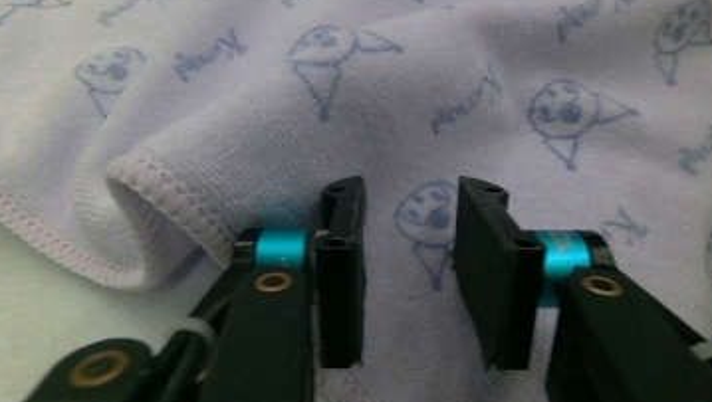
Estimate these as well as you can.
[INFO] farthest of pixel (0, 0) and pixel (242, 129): Pixel (0, 0)
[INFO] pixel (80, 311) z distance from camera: 0.11 metres
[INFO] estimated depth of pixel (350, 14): 0.15 metres
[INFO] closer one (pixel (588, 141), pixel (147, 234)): Pixel (147, 234)
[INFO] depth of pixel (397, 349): 0.09 metres
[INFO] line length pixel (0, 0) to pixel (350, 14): 0.12 metres
